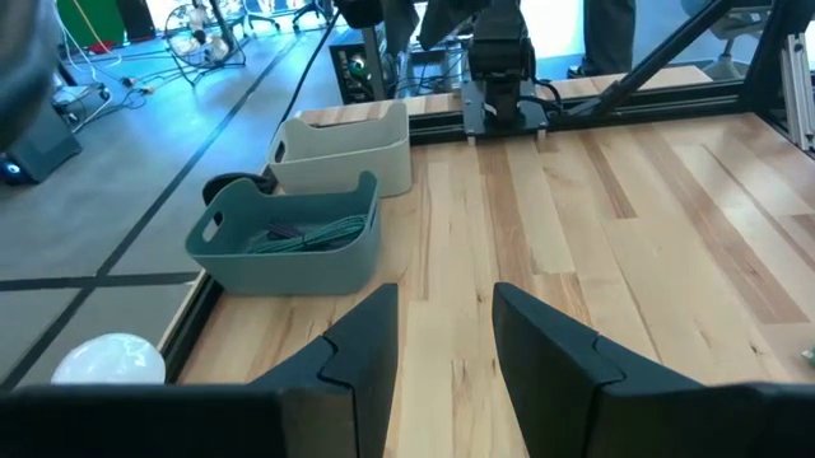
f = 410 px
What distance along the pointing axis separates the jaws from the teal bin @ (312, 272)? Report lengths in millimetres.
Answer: 294
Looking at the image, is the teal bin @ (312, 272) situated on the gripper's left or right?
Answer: left
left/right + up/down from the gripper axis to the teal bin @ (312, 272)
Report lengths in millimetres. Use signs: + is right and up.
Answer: -113, -130
